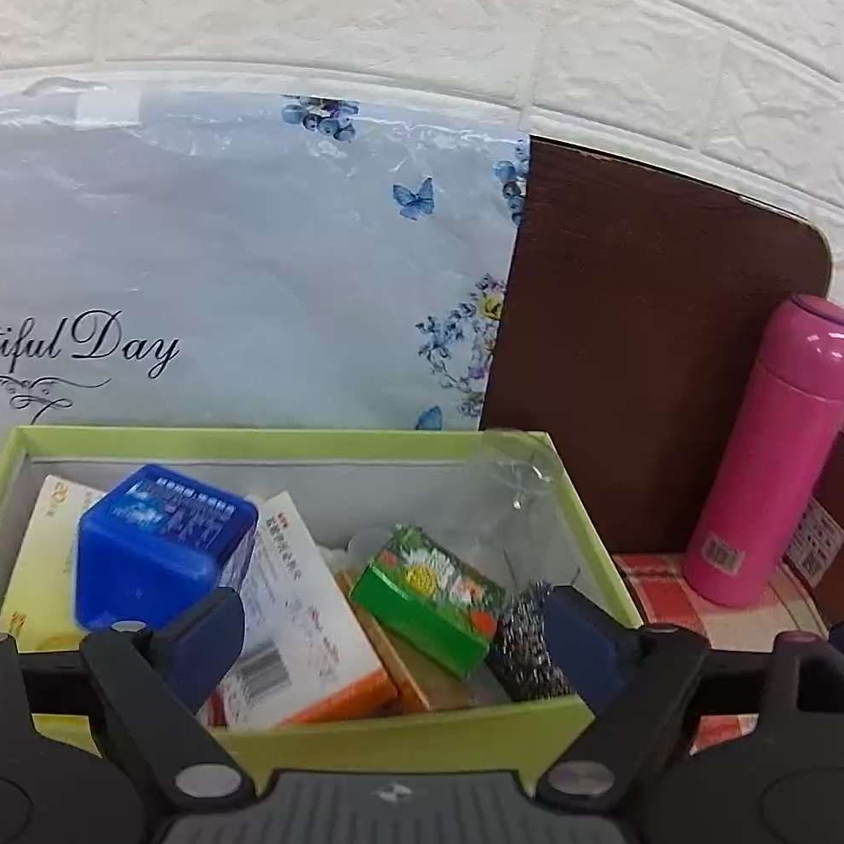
direction to move the dark brown board at (641, 370) to reach the small green carton at (433, 599), left or right: left
For the blue cube at (161, 544) to get to the small green carton at (433, 599), it must be dragged across the image to the right.
To place the blue cube at (161, 544) at the pink bottle, the robot would have to move it horizontally to the right in the image.
Since the flowery bag at (122, 310) won't move, the small green carton at (433, 599) must go to the left in the image to meet it.
direction to move the green box at (284, 442) to reach the pink bottle, left or right: right
The answer for where the green box at (284, 442) is vertically in the image relative to the flowery bag at (122, 310) is down.
In image terms, the vertical direction the pink bottle must move to reach the small green carton at (433, 599) is down.
The way the dark brown board at (641, 370) must go, vertically in the frame, to land at the blue cube at (161, 544) is down.
